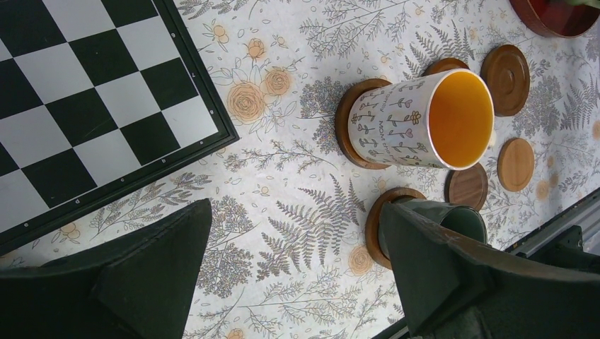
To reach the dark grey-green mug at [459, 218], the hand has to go right.
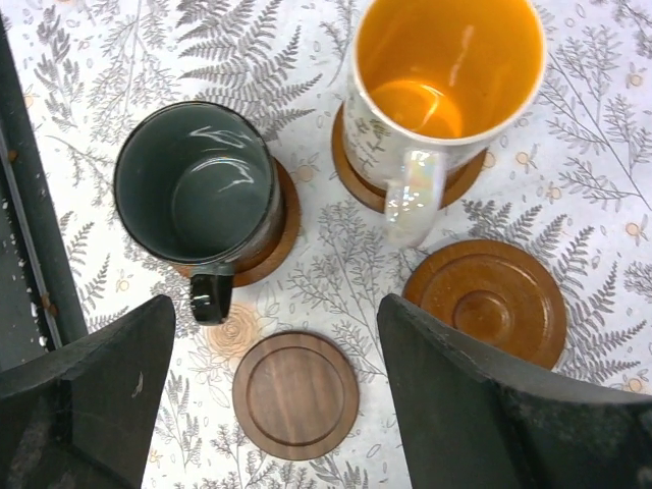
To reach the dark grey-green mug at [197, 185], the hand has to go left.
